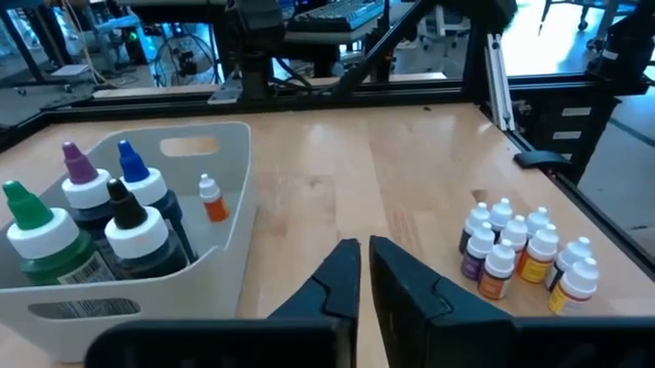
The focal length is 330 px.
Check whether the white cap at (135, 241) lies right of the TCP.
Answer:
no
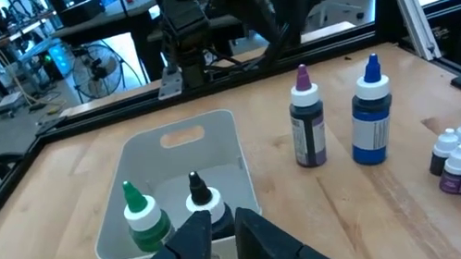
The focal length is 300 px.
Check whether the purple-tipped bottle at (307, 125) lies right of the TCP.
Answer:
yes
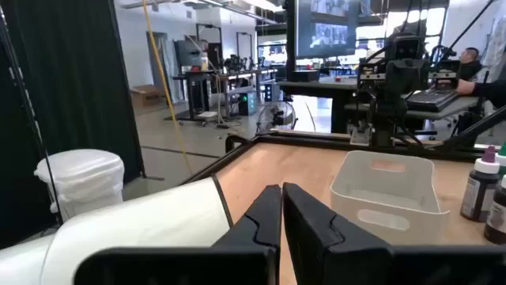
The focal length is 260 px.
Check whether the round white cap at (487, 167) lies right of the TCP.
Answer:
yes
